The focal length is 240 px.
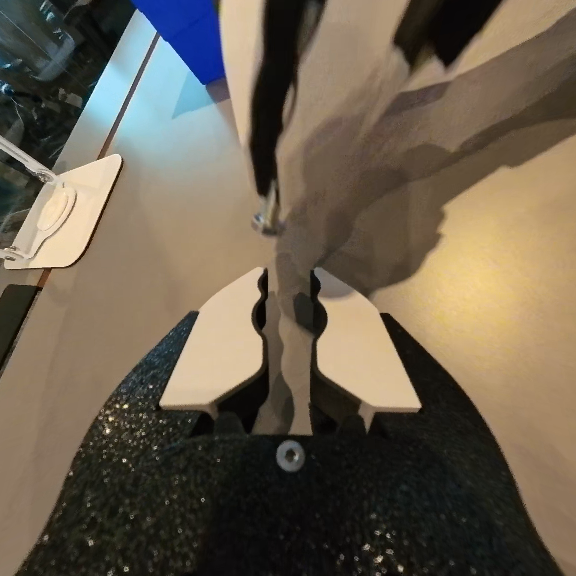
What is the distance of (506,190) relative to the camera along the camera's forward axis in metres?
0.125

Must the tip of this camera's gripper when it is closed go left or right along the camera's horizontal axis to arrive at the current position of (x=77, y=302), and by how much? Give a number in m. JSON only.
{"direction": "left", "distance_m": 0.225}

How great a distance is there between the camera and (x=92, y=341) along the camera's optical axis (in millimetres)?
226

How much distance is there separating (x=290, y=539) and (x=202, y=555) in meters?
0.014

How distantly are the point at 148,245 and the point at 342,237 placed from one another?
7.61 inches

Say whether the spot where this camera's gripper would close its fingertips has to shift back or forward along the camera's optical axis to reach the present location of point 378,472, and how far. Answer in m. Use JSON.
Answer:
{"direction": "back", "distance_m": 0.097}

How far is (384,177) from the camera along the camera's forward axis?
157mm

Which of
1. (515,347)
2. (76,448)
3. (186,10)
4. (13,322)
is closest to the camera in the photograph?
(515,347)

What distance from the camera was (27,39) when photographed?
2.169m

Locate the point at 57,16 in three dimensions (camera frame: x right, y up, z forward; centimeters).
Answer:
(-203.0, 239.4, 212.7)

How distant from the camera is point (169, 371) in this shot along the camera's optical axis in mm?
71

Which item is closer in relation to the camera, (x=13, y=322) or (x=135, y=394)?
(x=135, y=394)

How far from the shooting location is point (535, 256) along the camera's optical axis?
0.365ft

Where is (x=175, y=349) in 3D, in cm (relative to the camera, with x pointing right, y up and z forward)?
(-3.7, -2.0, 7.8)

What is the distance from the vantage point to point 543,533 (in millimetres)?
85

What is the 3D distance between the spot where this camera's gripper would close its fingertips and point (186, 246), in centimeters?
11.9

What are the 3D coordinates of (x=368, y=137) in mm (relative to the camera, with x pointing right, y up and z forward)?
(57, 107, 172)

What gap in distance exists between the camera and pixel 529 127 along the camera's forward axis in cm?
13.0

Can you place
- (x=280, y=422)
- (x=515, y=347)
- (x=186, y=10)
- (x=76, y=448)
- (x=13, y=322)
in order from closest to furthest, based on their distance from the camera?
1. (x=515, y=347)
2. (x=280, y=422)
3. (x=76, y=448)
4. (x=186, y=10)
5. (x=13, y=322)

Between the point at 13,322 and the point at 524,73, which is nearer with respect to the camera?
the point at 524,73

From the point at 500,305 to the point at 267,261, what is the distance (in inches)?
5.19

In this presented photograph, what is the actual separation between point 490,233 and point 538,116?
7.3 cm

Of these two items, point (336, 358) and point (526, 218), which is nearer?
point (336, 358)

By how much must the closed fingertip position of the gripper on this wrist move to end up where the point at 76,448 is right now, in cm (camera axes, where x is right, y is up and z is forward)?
(-16.6, -13.5, 4.6)

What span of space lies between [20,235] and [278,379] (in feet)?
1.627

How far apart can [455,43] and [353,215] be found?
0.092 m

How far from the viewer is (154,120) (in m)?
0.329
